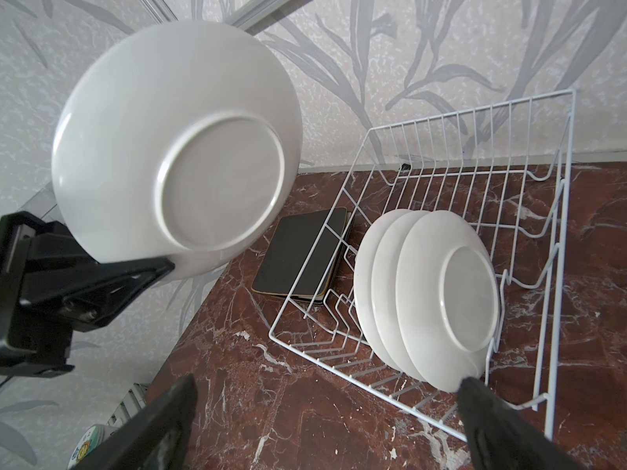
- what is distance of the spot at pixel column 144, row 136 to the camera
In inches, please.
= 6.2
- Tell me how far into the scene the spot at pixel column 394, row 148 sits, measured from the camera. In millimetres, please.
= 643
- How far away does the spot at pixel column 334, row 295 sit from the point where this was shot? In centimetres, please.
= 52.9
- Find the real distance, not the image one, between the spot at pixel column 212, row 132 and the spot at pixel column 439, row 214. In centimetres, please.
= 25.7
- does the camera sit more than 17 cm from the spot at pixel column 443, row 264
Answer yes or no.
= yes
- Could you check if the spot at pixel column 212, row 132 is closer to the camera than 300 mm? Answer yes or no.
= yes
